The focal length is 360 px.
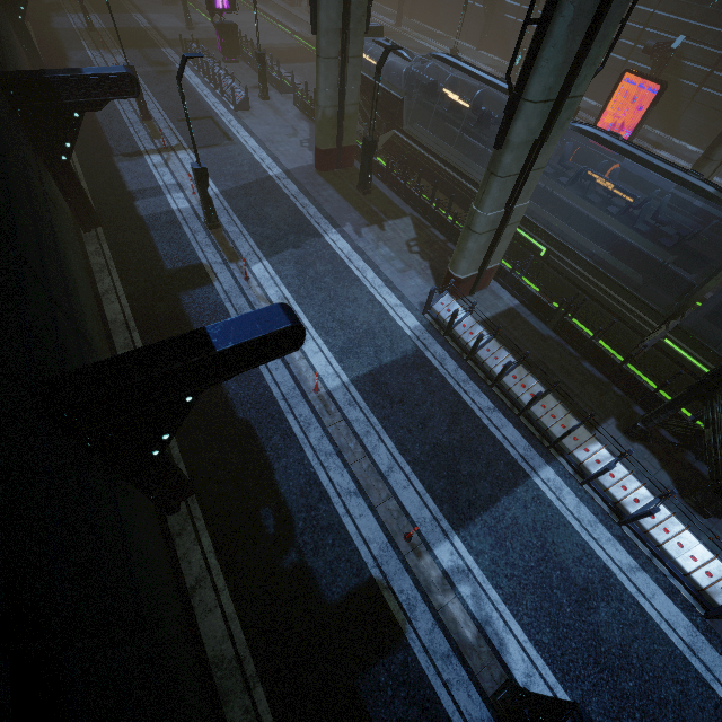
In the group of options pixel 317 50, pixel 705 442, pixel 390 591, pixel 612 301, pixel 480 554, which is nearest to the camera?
pixel 390 591

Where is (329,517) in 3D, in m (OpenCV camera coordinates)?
(-0.75, 3.80, 8.78)

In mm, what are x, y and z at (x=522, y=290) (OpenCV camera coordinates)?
(6271, -2731, 13984)

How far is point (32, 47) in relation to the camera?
71.3ft

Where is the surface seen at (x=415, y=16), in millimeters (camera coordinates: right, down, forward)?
(6565, -41350, 43312)

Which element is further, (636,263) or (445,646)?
(636,263)

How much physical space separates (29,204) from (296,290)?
7351mm

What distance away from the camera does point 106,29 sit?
95.8 ft

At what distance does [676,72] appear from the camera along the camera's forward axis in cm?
2630

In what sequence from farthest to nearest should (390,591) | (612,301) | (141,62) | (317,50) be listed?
(141,62) > (317,50) > (612,301) > (390,591)

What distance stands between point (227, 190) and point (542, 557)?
60.9 feet

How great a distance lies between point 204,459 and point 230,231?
9.96 metres

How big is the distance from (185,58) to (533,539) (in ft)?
54.6

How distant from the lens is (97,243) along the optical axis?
13.8 m

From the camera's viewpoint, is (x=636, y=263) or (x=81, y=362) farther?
(x=636, y=263)

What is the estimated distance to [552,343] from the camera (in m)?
13.1

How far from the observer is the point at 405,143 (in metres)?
18.4

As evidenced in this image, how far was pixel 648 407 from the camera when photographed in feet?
38.0

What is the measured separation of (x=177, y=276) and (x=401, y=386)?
9033 millimetres

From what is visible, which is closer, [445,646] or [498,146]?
[445,646]

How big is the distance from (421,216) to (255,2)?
15.9 metres

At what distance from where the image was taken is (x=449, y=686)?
7133 millimetres

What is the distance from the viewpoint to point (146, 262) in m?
13.5
